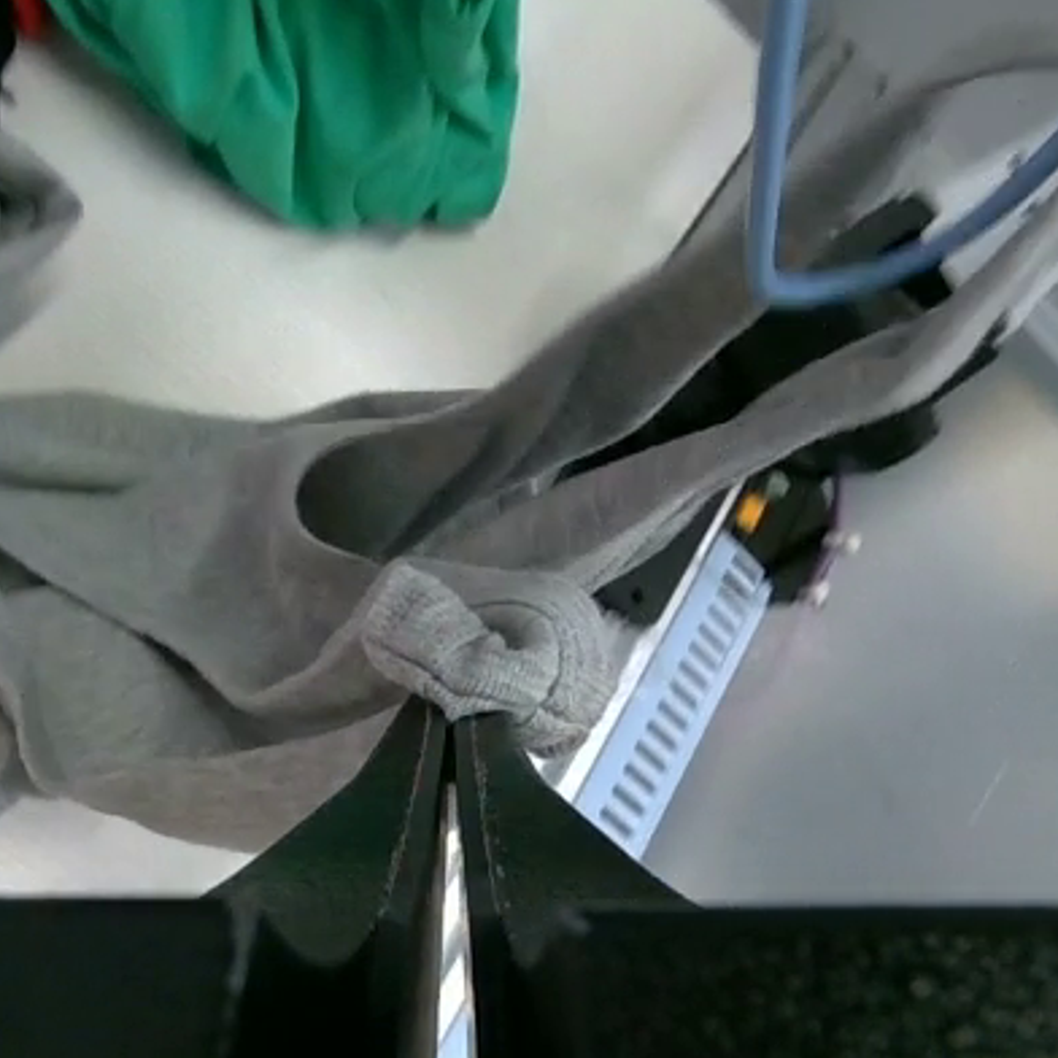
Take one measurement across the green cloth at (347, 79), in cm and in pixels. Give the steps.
True size: about 15.4 cm
Edges: (122, 79), (519, 79)
Size in pixels = 519 - 122 = 397 px
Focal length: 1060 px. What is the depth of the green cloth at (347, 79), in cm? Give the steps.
Depth = focal length * true size / size in pixels = 1060 * 15.4 / 397 = 41.1 cm
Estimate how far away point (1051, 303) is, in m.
0.660
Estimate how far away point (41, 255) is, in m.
0.339
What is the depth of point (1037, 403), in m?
0.632
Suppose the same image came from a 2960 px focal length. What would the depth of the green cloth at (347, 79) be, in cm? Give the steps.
Depth = focal length * true size / size in pixels = 2960 * 15.4 / 397 = 114.8 cm
